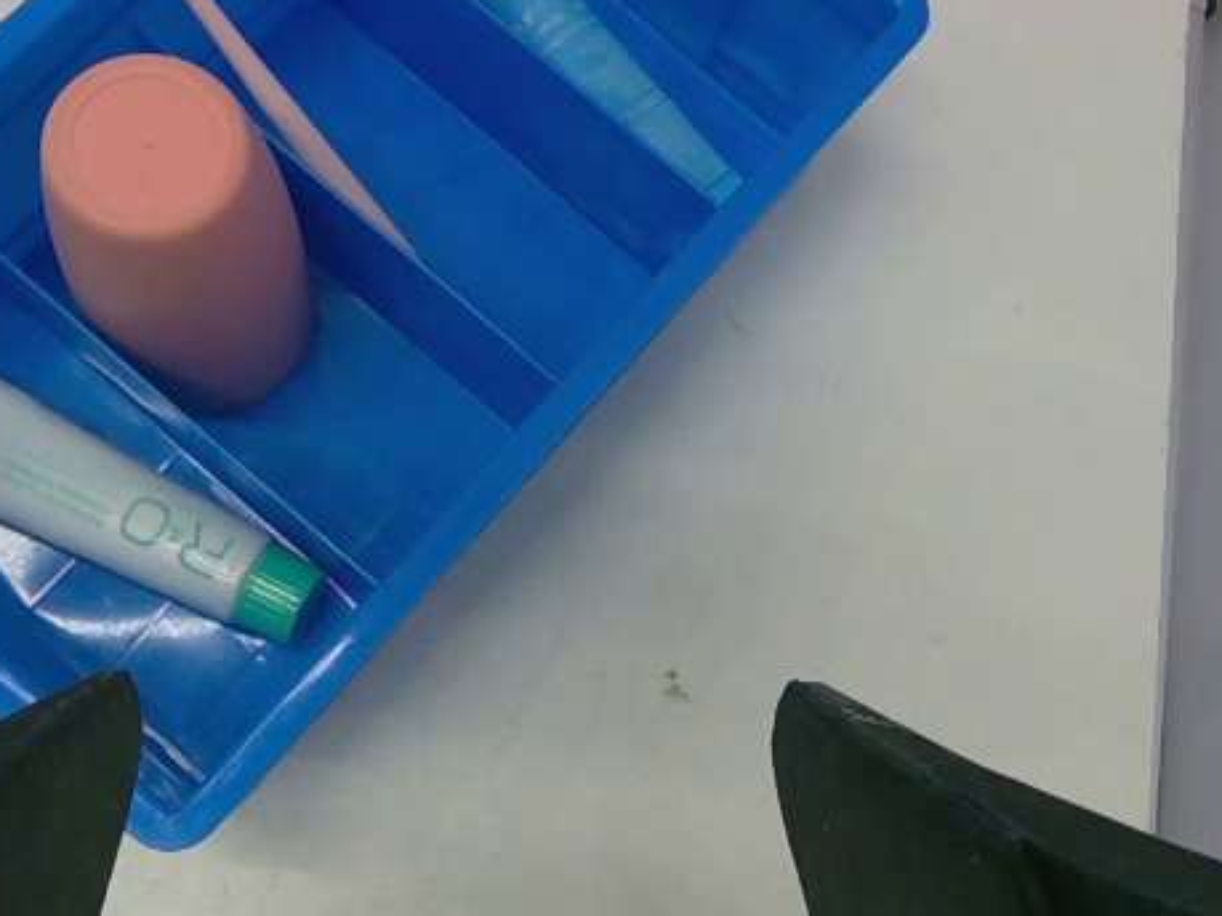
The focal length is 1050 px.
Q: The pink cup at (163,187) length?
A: 11.4 centimetres
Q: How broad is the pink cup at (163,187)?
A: 6.4 centimetres
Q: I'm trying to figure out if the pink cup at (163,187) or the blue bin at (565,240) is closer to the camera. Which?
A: the pink cup
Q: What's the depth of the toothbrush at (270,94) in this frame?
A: 32.3 centimetres
